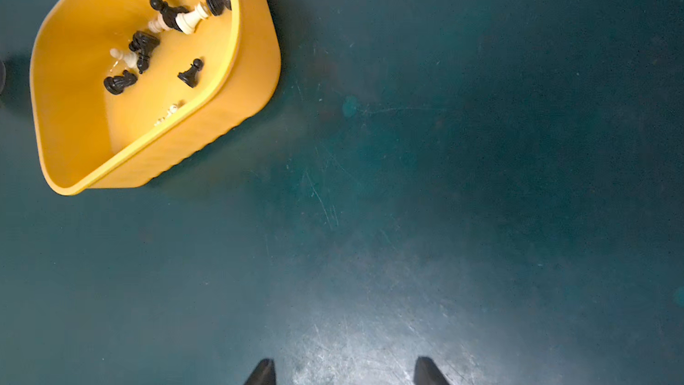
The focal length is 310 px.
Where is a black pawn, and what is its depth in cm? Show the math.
Position in the image: (116, 83)
Endpoints: (105, 88), (136, 76)
Apparent span = sqrt((136 - 105)^2 + (88 - 76)^2) = 33 px
Physical span: about 3.5 cm
Distance = focal length * physical span / apparent span = 310 * 3.5 / 33 = 32.9 cm
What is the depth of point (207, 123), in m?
0.237
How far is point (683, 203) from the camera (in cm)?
15.6
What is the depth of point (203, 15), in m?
0.287
